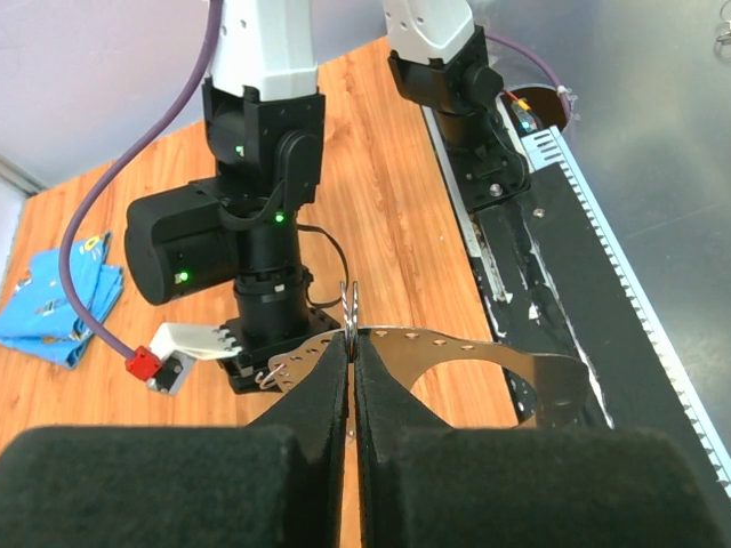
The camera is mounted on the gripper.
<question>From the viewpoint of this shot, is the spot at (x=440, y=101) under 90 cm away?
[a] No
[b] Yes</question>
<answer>[b]</answer>
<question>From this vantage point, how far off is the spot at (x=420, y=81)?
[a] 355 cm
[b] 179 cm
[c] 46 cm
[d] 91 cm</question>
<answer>[c]</answer>
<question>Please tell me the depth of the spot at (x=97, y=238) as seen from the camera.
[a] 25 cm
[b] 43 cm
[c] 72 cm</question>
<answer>[c]</answer>
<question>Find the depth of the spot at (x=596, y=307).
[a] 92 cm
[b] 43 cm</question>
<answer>[b]</answer>
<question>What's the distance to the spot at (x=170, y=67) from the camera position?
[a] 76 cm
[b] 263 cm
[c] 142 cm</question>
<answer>[a]</answer>
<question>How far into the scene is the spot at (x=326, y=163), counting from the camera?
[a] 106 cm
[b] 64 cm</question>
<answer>[b]</answer>
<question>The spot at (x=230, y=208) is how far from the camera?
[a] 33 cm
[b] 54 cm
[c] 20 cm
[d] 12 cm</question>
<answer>[a]</answer>
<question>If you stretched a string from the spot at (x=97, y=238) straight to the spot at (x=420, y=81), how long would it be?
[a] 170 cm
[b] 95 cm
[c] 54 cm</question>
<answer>[c]</answer>
